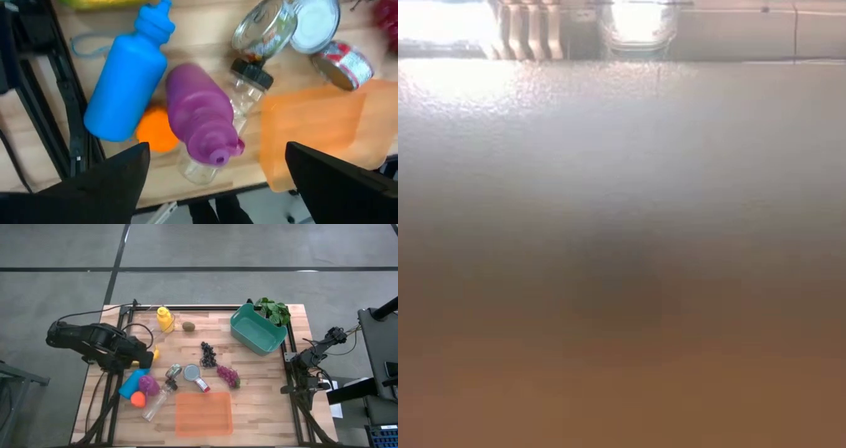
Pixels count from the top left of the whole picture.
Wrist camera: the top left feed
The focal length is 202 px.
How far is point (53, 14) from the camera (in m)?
0.251
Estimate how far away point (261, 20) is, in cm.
26.6
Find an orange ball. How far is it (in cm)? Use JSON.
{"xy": [155, 129], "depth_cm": 30.2}
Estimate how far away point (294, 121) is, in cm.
40.7
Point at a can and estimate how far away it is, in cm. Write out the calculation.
Pixel: (342, 62)
Edges: (326, 46), (362, 84)
Apparent size = √((362 - 326)² + (84 - 46)²) = 52 px
True size ≈ 7.8 cm
Distance = focal length · true size / apparent size = 202 · 7.8 / 52 = 30.3 cm
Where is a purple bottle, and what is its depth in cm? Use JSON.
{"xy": [202, 121], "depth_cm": 17.4}
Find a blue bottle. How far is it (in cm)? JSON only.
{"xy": [124, 81], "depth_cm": 25.0}
